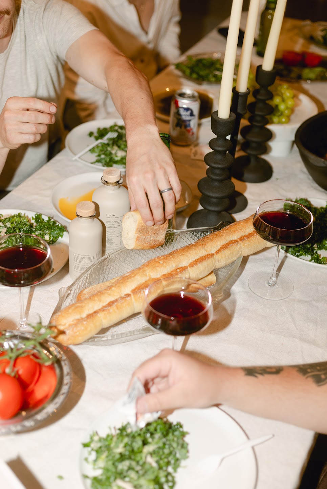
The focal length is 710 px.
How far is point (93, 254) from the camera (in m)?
1.207
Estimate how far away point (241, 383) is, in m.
1.029
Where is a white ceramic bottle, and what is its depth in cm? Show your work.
Position in the image: (111, 208)
Opposite edges: (111, 169), (111, 251)
Apparent size = 251 - 169 = 82 px
Real size ≈ 14.3 cm
Distance from the camera = focal length · real size / apparent size = 710 · 14.3 / 82 = 123.8 cm
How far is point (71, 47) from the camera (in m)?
1.544
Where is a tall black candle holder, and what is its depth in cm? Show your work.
Position in the image: (257, 133)
Opposite edges: (249, 181), (265, 71)
Apparent size = √((265 - 249)² + (181 - 71)²) = 111 px
Real size ≈ 23.9 cm
Distance from the camera = focal length · real size / apparent size = 710 · 23.9 / 111 = 152.9 cm
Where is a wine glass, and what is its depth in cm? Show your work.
Position in the image: (279, 233)
Opposite edges: (268, 299), (287, 201)
Apparent size = √((287 - 268)² + (299 - 201)²) = 100 px
Real size ≈ 17.6 cm
Distance from the camera = focal length · real size / apparent size = 710 · 17.6 / 100 = 125.0 cm
